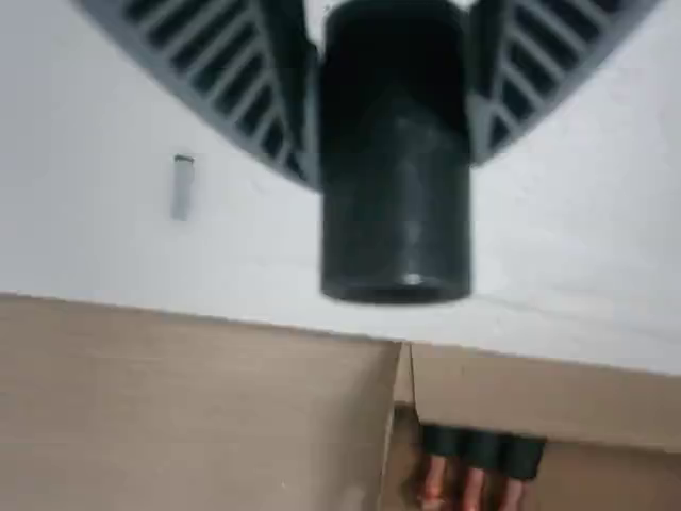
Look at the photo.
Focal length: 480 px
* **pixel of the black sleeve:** (396, 202)
